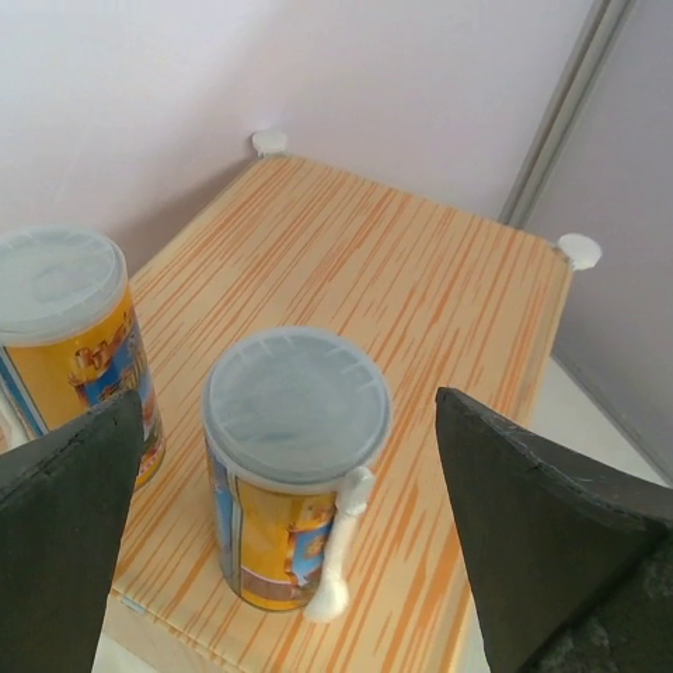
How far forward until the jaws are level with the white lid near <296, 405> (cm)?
That'd be 1.8 centimeters.

